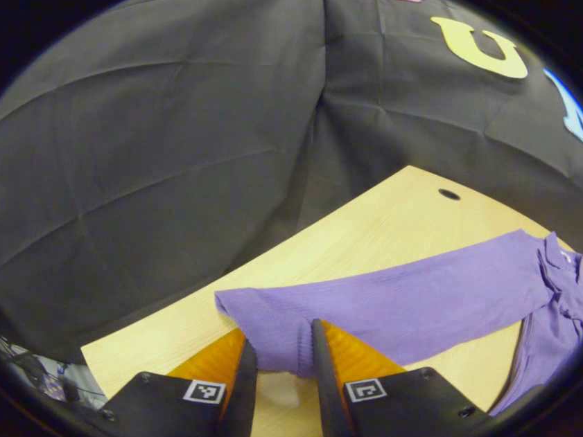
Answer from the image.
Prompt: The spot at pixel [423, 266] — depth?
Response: 20.0 cm

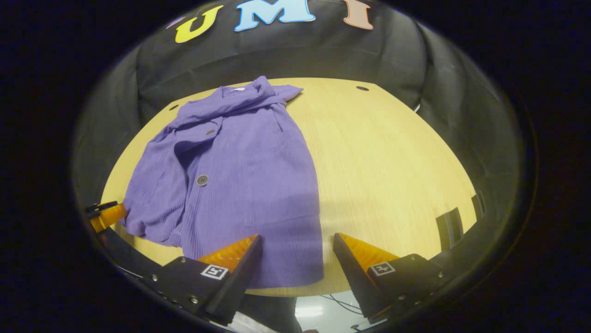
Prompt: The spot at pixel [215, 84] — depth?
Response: 53.7 cm

